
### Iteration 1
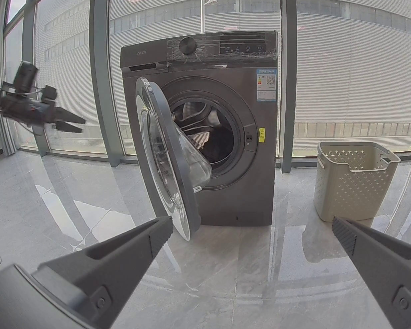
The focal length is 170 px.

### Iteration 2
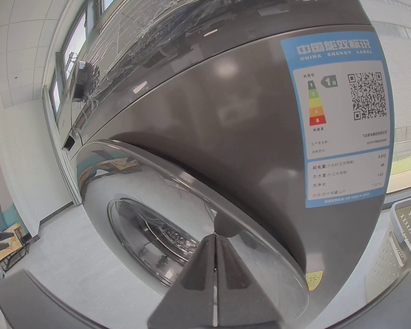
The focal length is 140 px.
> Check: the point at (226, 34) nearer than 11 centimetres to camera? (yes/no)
yes
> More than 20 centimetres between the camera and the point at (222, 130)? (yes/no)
no
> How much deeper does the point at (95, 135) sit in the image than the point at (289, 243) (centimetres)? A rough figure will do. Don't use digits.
six centimetres
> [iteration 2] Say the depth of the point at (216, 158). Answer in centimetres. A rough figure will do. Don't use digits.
ten centimetres
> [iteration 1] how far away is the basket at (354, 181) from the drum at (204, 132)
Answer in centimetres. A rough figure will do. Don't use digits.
sixty-seven centimetres
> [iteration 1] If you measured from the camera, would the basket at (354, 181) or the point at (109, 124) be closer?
the basket at (354, 181)
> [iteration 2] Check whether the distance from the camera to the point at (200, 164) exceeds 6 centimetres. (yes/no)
yes
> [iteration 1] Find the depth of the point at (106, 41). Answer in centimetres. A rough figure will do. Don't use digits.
one hundred seventeen centimetres
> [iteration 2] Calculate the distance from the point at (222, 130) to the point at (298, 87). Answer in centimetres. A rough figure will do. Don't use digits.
five centimetres
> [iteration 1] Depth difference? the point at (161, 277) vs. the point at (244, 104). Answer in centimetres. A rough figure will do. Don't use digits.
eleven centimetres
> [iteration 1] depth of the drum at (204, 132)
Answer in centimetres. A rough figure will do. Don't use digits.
sixty-seven centimetres
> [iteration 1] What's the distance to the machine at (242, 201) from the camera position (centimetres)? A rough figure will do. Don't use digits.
seventy-four centimetres
